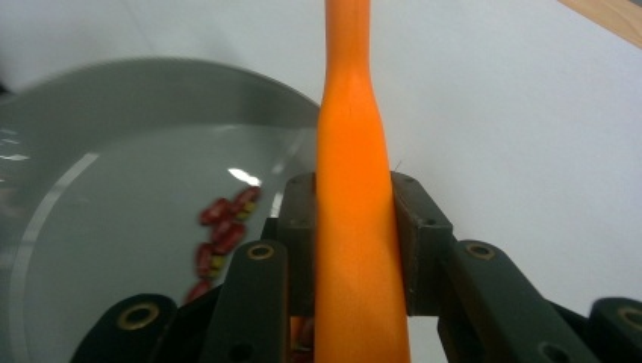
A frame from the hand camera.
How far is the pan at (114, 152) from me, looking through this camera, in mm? Somewhere near 181 mm.
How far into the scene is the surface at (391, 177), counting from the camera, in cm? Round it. 11 cm, roughly.
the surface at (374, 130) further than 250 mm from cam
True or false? false
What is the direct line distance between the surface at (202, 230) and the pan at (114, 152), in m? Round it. Looks like 0.07 m.
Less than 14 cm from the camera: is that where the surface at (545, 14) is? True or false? false
